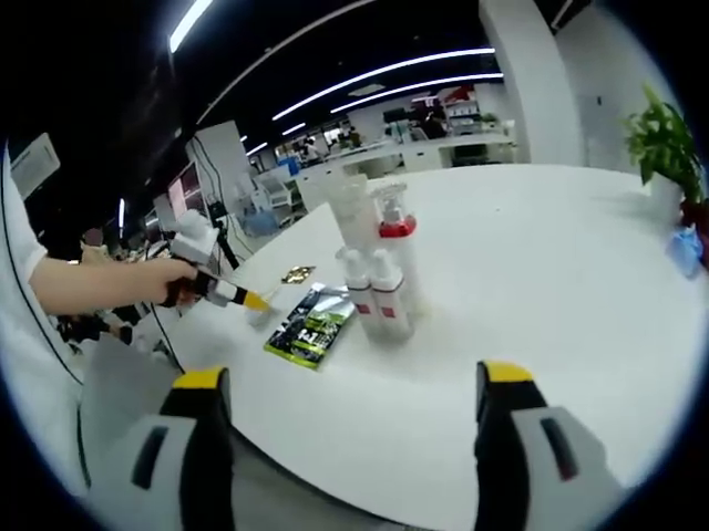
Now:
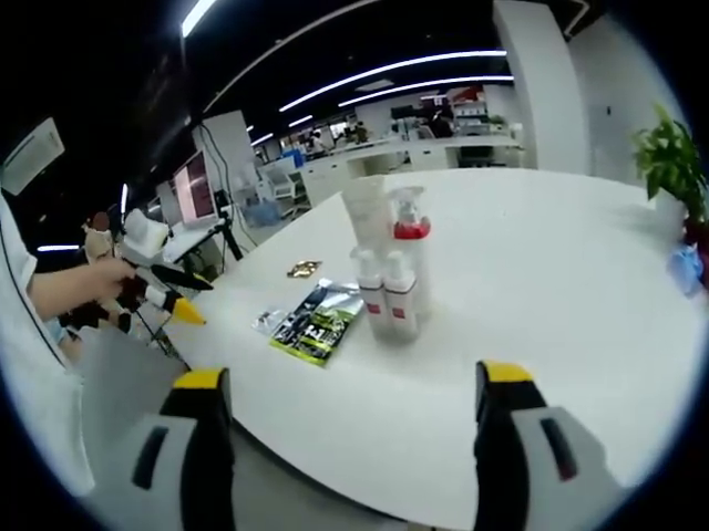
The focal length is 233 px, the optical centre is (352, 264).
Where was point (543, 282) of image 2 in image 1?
[539, 275]
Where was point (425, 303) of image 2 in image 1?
[416, 302]
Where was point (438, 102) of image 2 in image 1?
[429, 103]
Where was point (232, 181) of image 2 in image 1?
[226, 192]
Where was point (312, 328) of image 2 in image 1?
[306, 331]
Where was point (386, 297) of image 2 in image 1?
[374, 296]
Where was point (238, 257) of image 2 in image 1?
[235, 265]
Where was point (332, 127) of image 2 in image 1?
[326, 134]
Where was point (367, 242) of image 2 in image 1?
[353, 243]
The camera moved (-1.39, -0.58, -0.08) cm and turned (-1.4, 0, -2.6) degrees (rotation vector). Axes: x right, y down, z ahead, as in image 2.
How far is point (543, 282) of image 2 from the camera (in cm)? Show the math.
Same point in image 1: (539, 275)
Lens distortion: too large to triangulate
Estimated depth ~ 26.4 cm
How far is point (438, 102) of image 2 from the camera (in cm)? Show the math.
Same point in image 1: (429, 103)
Lens distortion: too large to triangulate
Estimated depth ~ 369.3 cm
